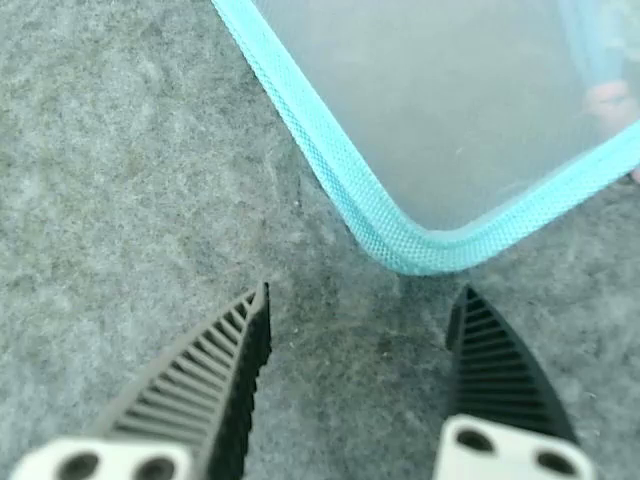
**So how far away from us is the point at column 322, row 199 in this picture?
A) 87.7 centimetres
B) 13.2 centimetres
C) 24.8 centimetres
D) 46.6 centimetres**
B

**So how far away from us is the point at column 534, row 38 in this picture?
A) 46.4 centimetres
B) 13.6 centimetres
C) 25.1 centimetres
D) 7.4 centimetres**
B

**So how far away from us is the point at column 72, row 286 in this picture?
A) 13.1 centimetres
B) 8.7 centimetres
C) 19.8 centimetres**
A

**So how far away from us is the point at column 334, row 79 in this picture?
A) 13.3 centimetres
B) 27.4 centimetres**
A

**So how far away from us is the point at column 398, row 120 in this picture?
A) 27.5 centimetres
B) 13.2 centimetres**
B

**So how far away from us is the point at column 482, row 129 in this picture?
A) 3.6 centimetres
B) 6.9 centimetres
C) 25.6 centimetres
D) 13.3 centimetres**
D

